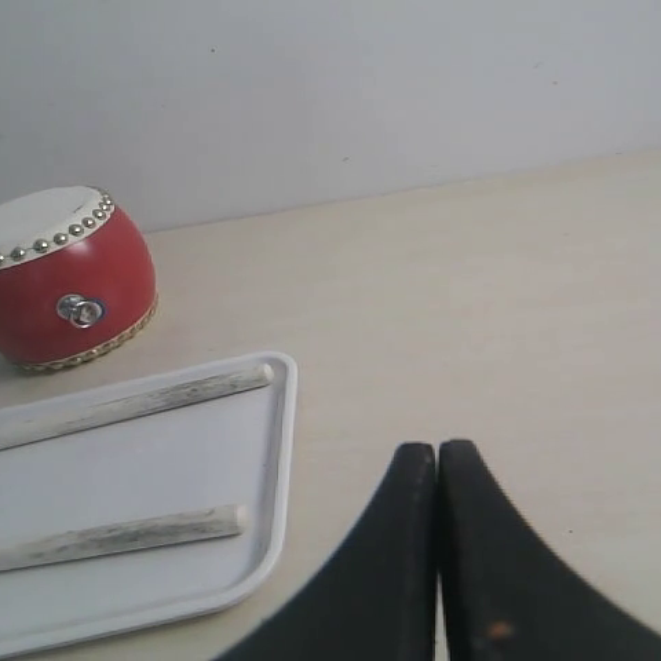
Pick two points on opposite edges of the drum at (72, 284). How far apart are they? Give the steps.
Real span ≈ 14.0 cm
Edges: (72, 186), (72, 366)
Span in pixels = 366 − 186 = 180 px
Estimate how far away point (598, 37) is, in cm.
58.4
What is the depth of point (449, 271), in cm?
52.9
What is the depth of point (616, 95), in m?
0.614
